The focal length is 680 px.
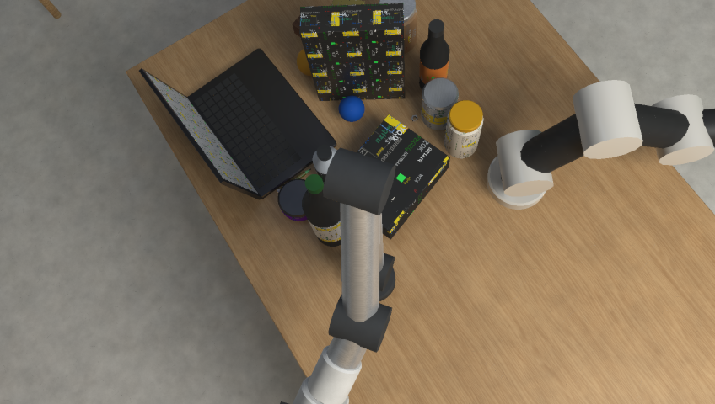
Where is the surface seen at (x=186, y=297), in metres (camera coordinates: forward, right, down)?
(2.085, -0.523, 0.293)

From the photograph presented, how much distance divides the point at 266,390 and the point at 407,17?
45.63 inches

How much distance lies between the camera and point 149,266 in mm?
2123

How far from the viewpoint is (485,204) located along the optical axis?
141.8 centimetres

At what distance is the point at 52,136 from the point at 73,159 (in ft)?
0.389

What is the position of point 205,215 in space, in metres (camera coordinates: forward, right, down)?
(2.160, -0.483, 0.041)

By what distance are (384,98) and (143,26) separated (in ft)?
4.124

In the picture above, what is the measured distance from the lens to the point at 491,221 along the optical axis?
1405mm

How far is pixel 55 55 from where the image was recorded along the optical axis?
2.378 meters

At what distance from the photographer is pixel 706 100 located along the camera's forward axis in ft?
7.049

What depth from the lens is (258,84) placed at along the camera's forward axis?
5.009 ft

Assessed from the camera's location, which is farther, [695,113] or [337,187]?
[695,113]

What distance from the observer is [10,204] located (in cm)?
222.1

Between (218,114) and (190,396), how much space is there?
0.922m

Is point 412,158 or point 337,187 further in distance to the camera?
point 412,158

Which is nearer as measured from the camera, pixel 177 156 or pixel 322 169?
pixel 322 169

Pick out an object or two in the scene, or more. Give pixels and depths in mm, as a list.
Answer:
- laptop (247,124): 1498 mm
- can (292,199): 1415 mm
- bottle (433,54): 1349 mm
- ball (352,108): 1446 mm

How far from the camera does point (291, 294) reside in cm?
139.2
